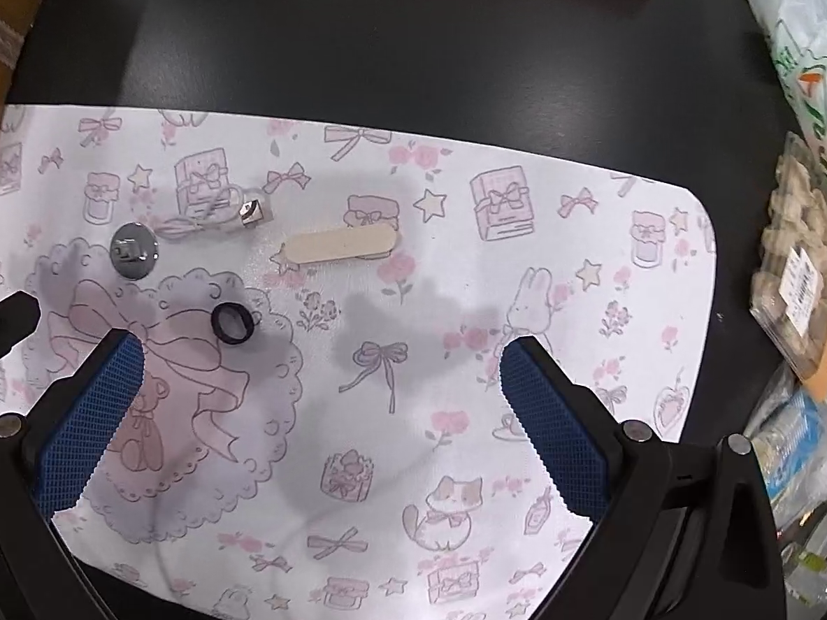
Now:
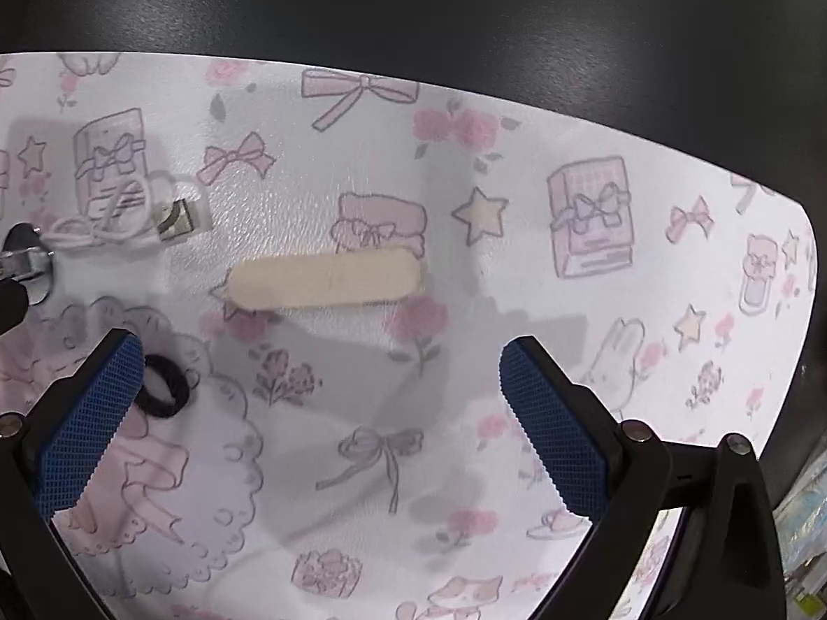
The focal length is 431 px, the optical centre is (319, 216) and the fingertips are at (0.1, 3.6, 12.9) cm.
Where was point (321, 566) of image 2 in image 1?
[343, 468]
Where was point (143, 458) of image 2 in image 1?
[213, 387]
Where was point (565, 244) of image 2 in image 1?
[485, 220]
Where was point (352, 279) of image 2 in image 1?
[357, 244]
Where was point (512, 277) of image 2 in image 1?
[452, 240]
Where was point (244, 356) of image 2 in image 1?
[292, 298]
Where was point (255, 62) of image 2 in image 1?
[296, 121]
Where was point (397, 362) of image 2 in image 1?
[386, 295]
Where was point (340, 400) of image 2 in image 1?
[353, 321]
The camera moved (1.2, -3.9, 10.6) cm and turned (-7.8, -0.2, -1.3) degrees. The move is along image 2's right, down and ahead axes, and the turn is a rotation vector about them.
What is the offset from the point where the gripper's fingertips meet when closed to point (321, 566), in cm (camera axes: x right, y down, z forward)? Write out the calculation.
Same point in image 1: (343, 468)
Lens distortion: too large to triangulate
Estimated depth ~ 15.4 cm
Right of the camera ~ 0.1 cm
Down from the camera ~ 16.6 cm
Offset = (right, down, depth) - fingertips = (0.1, 16.6, 15.4) - (0.1, 3.6, 12.9) = (0.0, 13.0, 2.5) cm
Is that point where the fingertips would close? no
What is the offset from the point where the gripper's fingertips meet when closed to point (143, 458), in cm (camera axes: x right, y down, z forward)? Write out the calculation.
Same point in image 1: (213, 387)
Lens distortion: too large to triangulate
Estimated depth ~ 16.4 cm
Right of the camera ~ -8.1 cm
Down from the camera ~ 11.2 cm
Offset = (right, down, depth) - fingertips = (-8.1, 11.2, 16.4) - (0.1, 3.6, 12.9) = (-8.2, 7.6, 3.5) cm
Is that point where the fingertips would close? no
